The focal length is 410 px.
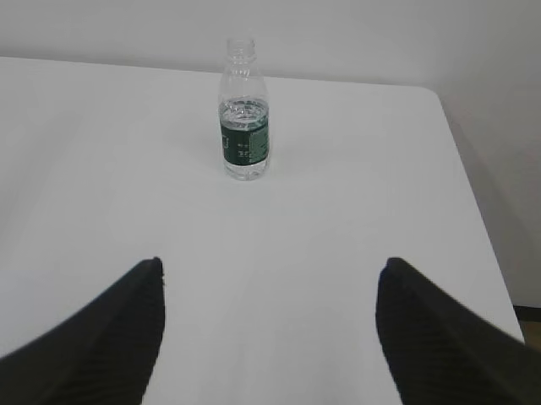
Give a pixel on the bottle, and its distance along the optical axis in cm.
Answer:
(243, 112), 47.5 cm

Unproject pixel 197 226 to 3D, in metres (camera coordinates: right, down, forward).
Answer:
(-0.087, 0.045, 0.478)

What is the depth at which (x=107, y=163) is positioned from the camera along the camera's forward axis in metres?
0.554

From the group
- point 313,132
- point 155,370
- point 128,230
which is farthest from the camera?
point 313,132

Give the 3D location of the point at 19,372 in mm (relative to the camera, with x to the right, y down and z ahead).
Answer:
(-41, 30, 68)

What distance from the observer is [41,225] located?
47.0 cm

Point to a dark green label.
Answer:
(243, 142)

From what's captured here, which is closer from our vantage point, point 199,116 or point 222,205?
point 222,205

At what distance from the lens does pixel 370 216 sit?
19.49 inches

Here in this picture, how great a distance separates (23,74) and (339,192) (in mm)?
578

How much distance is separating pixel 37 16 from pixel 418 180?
70.1 centimetres

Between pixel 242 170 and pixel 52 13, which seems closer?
pixel 242 170

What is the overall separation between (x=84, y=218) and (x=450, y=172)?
46.2cm

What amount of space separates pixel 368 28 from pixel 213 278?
1.587 feet

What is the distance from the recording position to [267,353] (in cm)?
36.5

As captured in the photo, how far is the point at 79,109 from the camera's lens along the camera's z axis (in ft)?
2.111

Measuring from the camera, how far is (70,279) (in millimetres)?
418

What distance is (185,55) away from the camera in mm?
754

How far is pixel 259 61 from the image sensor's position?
0.742 m
